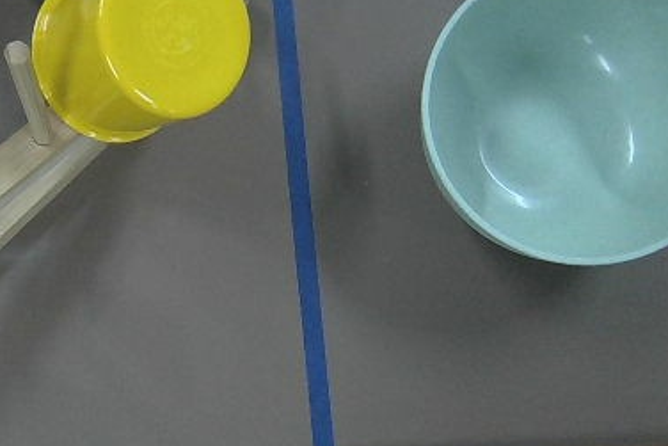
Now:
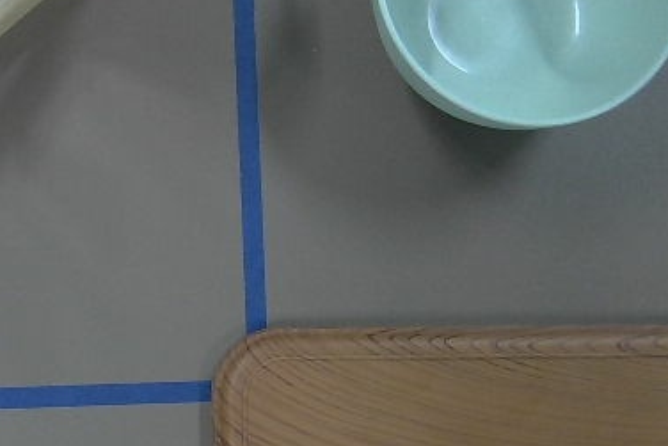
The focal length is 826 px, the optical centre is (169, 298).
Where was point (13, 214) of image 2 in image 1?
[83, 357]
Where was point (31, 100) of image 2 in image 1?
[95, 247]
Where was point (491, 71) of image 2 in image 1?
[546, 195]
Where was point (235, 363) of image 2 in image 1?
out of view
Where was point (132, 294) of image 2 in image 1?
[201, 431]
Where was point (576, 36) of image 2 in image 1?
[632, 157]
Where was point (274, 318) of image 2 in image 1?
out of view
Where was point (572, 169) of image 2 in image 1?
[637, 287]
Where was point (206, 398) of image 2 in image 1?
out of view
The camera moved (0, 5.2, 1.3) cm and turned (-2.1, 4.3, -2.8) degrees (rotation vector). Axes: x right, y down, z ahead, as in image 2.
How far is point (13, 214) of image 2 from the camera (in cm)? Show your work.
Same point in image 1: (83, 357)
Lens distortion: small
Without the rotation = (83, 357) rotated by (2.1, -4.3, 2.8) degrees = (18, 321)
Shift in y = 321 - 214 = 107 px
Pixels from centre = 321 - 298 = 23 px
Depth = (focal length * move down - pixels from centre * move ahead) / shift = (826 * 5.2 - 23 * 1.3) / 107 = (4295.2 - 29.9) / 107 = 4265.3 / 107 = 39.9 cm
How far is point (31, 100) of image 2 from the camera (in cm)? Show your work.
Same point in image 1: (95, 247)
Lens distortion: small
Without the rotation = (95, 247) rotated by (2.1, -4.3, 2.8) degrees = (35, 211)
Shift in y = 211 - 100 = 111 px
Pixels from centre = 211 - 298 = -87 px
Depth = (focal length * move down - pixels from centre * move ahead) / shift = (826 * 5.2 - (-87) * 1.3) / 111 = (4295.2 - (-113.1)) / 111 = 4408.3 / 111 = 39.7 cm
